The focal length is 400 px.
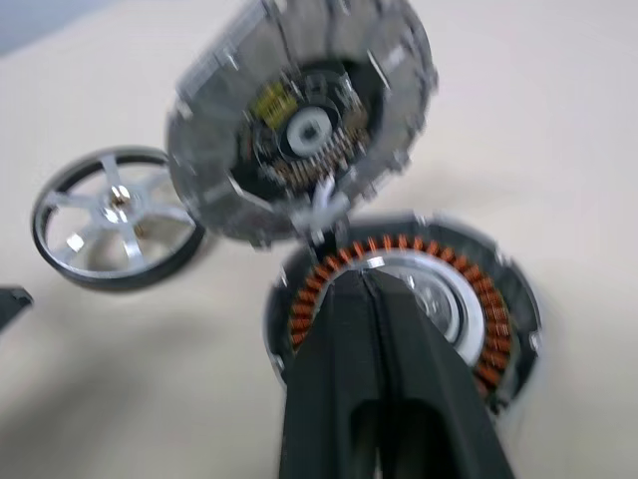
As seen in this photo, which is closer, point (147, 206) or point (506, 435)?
point (506, 435)

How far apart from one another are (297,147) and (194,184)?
3.6 centimetres

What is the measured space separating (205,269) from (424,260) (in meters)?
0.11

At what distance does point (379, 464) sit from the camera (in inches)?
2.54

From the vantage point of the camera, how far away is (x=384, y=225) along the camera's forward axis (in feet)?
0.54

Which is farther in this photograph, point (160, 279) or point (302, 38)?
point (160, 279)

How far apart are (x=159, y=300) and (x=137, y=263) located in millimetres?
21

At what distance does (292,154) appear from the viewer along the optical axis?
5.18 inches

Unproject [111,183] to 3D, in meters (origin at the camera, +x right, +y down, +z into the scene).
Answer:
(-0.104, -0.030, 0.203)

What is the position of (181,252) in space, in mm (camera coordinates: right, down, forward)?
(-64, 5, 194)

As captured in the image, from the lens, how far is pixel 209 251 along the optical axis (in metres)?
0.21

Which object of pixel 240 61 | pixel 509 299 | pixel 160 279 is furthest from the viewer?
pixel 160 279

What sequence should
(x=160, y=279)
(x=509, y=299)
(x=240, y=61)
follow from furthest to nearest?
(x=160, y=279) > (x=509, y=299) > (x=240, y=61)

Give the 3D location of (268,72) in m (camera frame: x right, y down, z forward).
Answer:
(-0.012, -0.044, 0.103)

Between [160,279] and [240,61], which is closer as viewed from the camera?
[240,61]

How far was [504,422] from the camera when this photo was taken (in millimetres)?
132

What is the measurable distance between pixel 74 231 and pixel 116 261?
53 millimetres

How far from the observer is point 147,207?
0.20 meters

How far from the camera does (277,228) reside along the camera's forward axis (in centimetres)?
14.8

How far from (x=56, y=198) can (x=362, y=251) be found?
0.15m

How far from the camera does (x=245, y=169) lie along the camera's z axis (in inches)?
4.90

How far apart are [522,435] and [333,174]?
10.9cm

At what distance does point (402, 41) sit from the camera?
0.377 ft
